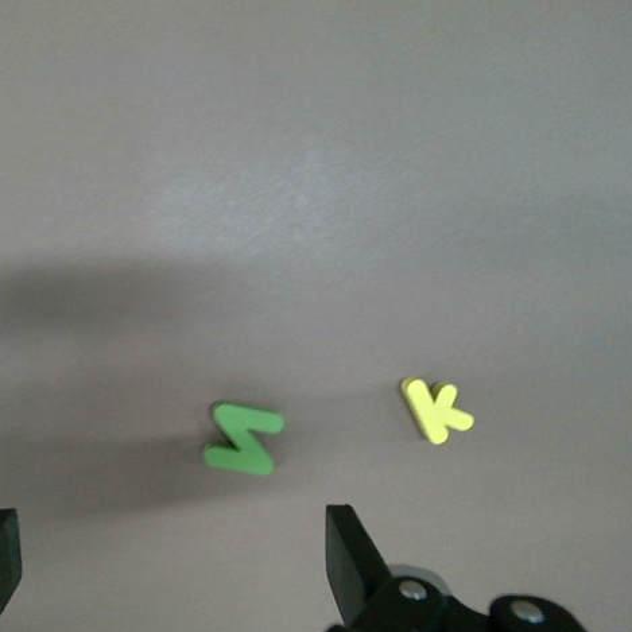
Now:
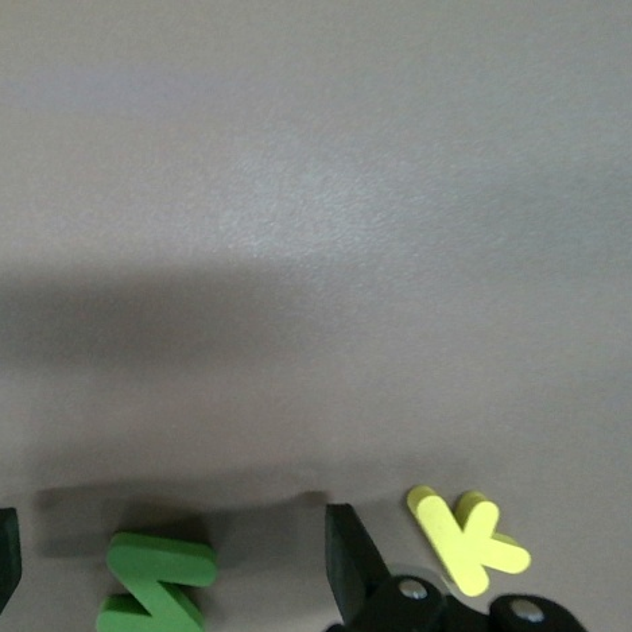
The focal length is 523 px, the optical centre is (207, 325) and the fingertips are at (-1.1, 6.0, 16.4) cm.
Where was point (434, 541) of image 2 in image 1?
[416, 409]
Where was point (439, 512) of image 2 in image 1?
[421, 391]
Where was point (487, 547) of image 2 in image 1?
[448, 414]
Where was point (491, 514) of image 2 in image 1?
[452, 392]
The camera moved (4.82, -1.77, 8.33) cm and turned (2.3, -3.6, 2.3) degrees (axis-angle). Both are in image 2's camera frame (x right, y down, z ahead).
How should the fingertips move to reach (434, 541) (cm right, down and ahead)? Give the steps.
Same point in image 1: (416, 409)
Lens distortion: small
With the camera's turn undone = (416, 409) rotated by (-2.3, 3.6, -2.3) degrees = (461, 424)
Parallax in y = 424 − 541 = -117 px
Pixels from centre = 424 − 325 = 99 px
Depth = (focal length × move down − pixels from centre × move ahead) ÷ parallax = (523 × (-1.77) − 99 × 8.33) ÷ (-117) = (-925.71 − 824.67) ÷ (-117) = -1750.38 ÷ (-117) = 15.0 cm
Right of the camera = (x − centre x) × depth ÷ focal length = (434 − 207) × 15.0 ÷ 523 = 6.5 cm
Down from the camera = (y − centre y) × depth ÷ focal length = (541 − 325) × 15.0 ÷ 523 = 6.2 cm
Offset = (right, down, depth) − fingertips = (6.5, 6.2, 15.0) − (-1.1, 6.0, 16.4) = (7.6, 0.2, -1.4) cm
Would closing now pinch that exact spot? no
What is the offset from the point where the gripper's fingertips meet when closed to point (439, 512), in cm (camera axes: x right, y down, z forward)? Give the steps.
Same point in image 1: (421, 391)
Lens distortion: small
With the camera's turn undone = (421, 391) rotated by (-2.3, 3.6, -2.3) degrees = (465, 405)
Parallax in y = 405 − 512 = -107 px
Pixels from centre = 405 − 325 = 80 px
Depth = (focal length × move down − pixels from centre × move ahead) ÷ parallax = (523 × (-1.77) − 80 × 8.33) ÷ (-107) = (-925.71 − 666.4) ÷ (-107) = -1592.11 ÷ (-107) = 14.9 cm
Right of the camera = (x − centre x) × depth ÷ focal length = (439 − 207) × 14.9 ÷ 523 = 6.6 cm
Down from the camera = (y − centre y) × depth ÷ focal length = (512 − 325) × 14.9 ÷ 523 = 5.3 cm
Offset = (right, down, depth) − fingertips = (6.6, 5.3, 14.9) − (-1.1, 6.0, 16.4) = (7.7, -0.7, -1.5) cm
Would closing now pinch that exact spot? no
